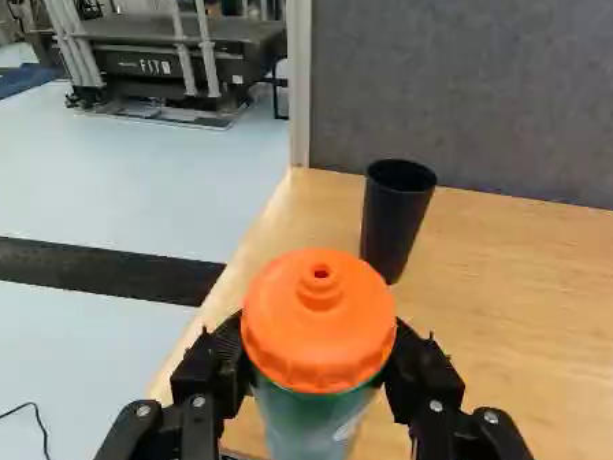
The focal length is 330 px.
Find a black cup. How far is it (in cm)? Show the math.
Pixel: (387, 249)
Edge pixels: (364, 208), (418, 229)
Apparent span = √((418 − 364)² + (229 − 208)²) = 58 px
Actual span ≈ 7.4 cm
Distance = focal length × actual span ÷ apparent span = 330 × 7.4 ÷ 58 = 42.1 cm
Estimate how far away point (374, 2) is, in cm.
55.9
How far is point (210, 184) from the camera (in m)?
2.07
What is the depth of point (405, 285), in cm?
50.7
